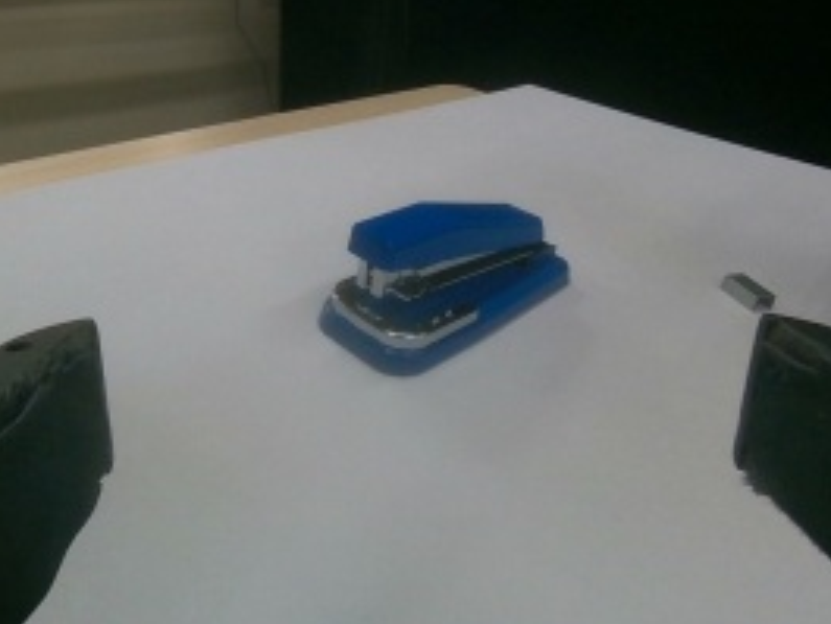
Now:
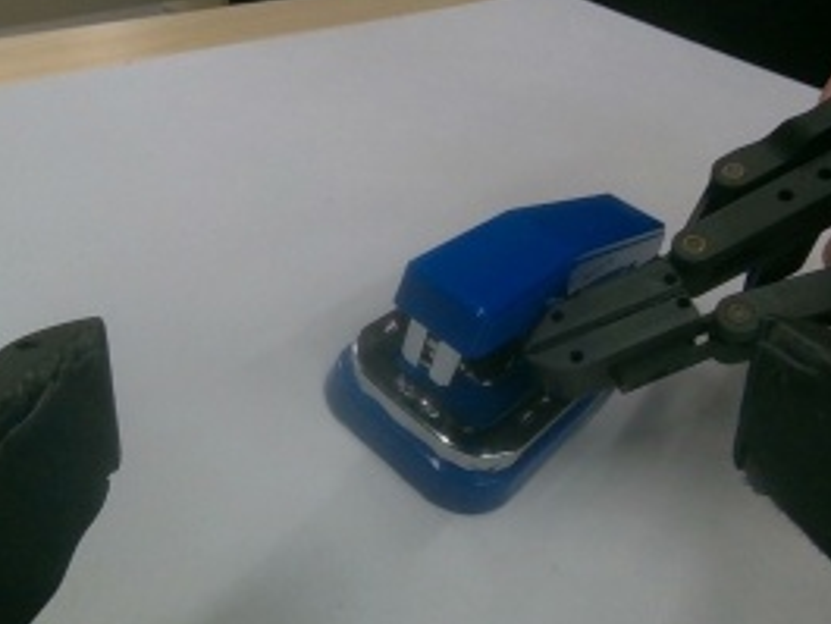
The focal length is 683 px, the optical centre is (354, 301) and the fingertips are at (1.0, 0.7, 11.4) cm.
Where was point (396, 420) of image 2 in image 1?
[357, 327]
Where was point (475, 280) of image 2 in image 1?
[391, 229]
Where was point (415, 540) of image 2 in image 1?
[363, 397]
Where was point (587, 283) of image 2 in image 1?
[483, 246]
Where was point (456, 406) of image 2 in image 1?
[393, 314]
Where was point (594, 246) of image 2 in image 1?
[482, 222]
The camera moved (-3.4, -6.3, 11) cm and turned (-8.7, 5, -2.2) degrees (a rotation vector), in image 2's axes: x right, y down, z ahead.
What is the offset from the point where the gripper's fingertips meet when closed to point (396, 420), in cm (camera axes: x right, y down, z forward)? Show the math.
Match in image 1: (357, 327)
Lens distortion: small
Without the rotation = (357, 327) rotated by (8.7, -5, 2.2) degrees = (298, 222)
Parallax in y = 222 - 420 = -198 px
Pixels from centre = 222 - 301 = -79 px
Depth = (focal length * move down - pixels from centre * move ahead) / parallax = (683 * (-6.3) - (-79) * 11) / (-198) = (-4302.9 - (-869)) / (-198) = -3433.9 / (-198) = 17.3 cm
Right of the camera = (x - centre x) * depth / focal length = (396 - 354) * 17.3 / 683 = 1.1 cm
Down from the camera = (y - centre y) * depth / focal length = (420 - 301) * 17.3 / 683 = 3.0 cm
From the fingertips = (right, down, depth) - fingertips = (1.1, 3.0, 17.3) - (1.0, 0.7, 11.4) = (0.1, 2.3, 5.9) cm
Between the fingers? no
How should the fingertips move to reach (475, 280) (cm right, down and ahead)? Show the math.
Match in image 1: (391, 229)
Lens distortion: small
Without the rotation = (391, 229) rotated by (8.7, -5, 2.2) degrees = (336, 122)
Parallax in y = 122 - 280 = -158 px
Pixels from centre = 122 - 301 = -179 px
Depth = (focal length * move down - pixels from centre * move ahead) / parallax = (683 * (-6.3) - (-179) * 11) / (-158) = (-4302.9 - (-1969)) / (-158) = -2333.9 / (-158) = 14.8 cm
Right of the camera = (x - centre x) * depth / focal length = (475 - 354) * 14.8 / 683 = 2.6 cm
Down from the camera = (y - centre y) * depth / focal length = (280 - 301) * 14.8 / 683 = -0.5 cm
From the fingertips = (right, down, depth) - fingertips = (2.6, -0.5, 14.8) - (1.0, 0.7, 11.4) = (1.6, -1.2, 3.4) cm
Between the fingers? no
